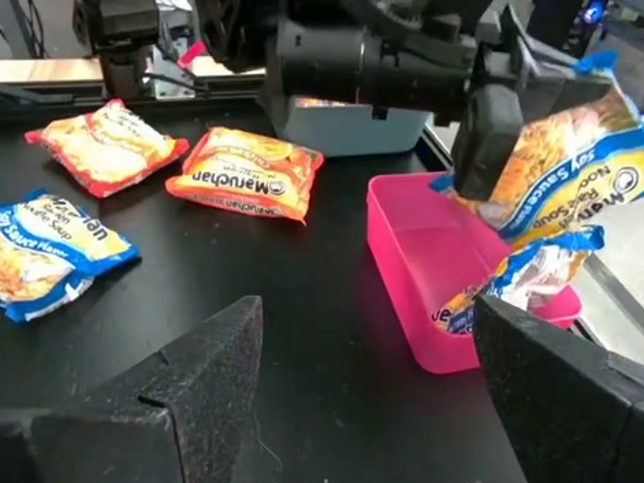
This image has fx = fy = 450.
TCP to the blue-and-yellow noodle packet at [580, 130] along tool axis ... 18.2 cm.
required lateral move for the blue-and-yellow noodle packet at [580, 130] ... Right.
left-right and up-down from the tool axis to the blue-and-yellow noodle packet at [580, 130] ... Right by 13.8 cm, then up by 2.5 cm.
